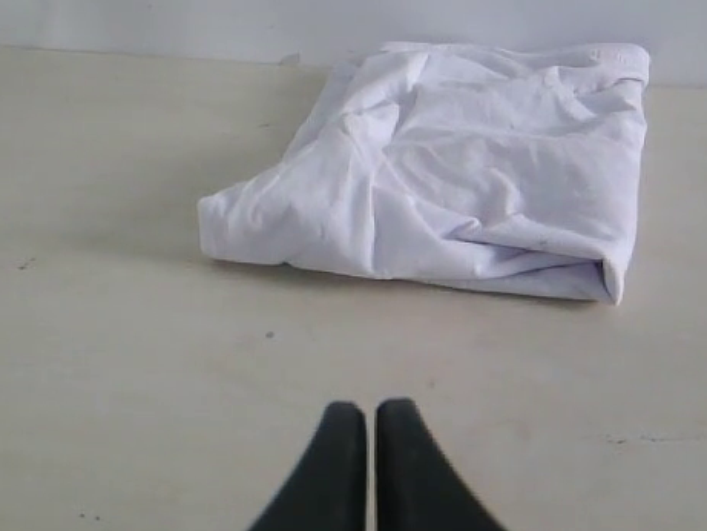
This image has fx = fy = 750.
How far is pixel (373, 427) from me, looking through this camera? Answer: 11 cm.
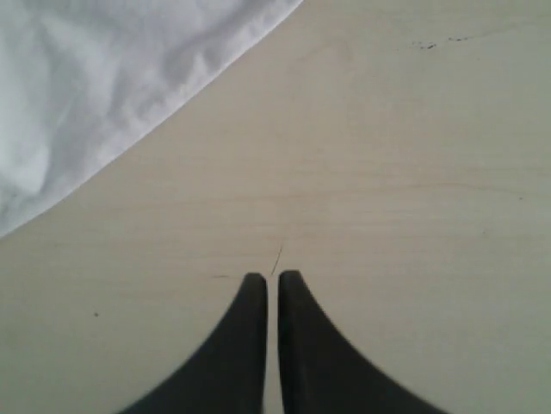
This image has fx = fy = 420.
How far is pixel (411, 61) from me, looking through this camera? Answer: 21 cm.
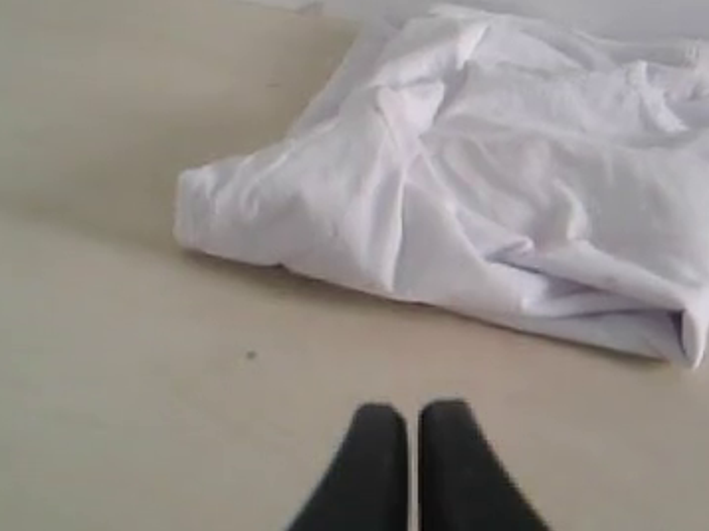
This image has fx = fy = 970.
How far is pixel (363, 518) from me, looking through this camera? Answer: 9 cm.
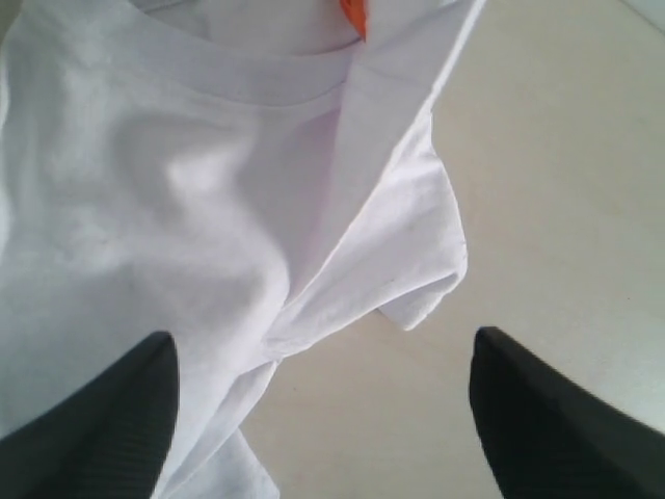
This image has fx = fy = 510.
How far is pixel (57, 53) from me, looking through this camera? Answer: 23 cm.
